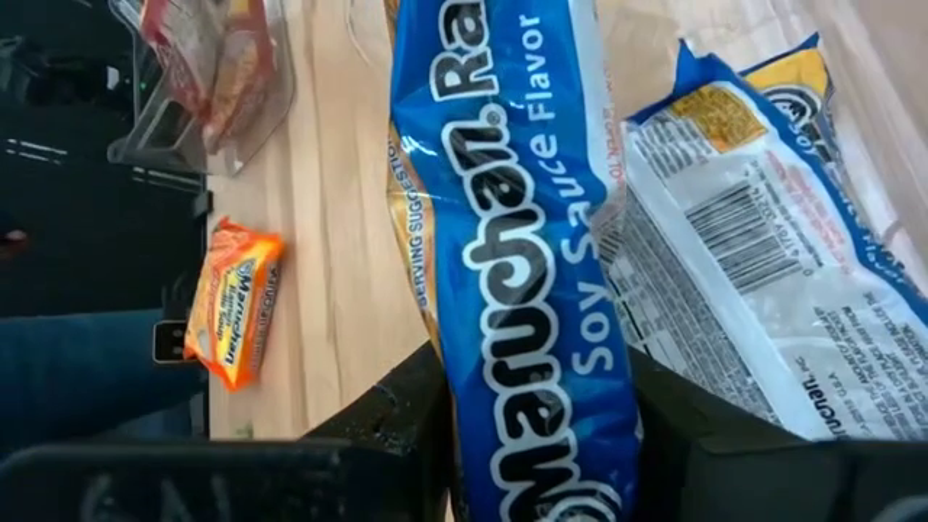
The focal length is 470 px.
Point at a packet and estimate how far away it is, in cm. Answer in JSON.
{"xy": [508, 181], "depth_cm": 6.6}
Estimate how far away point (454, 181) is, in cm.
6.7
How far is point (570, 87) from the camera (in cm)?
7.3
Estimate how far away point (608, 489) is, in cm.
6.2
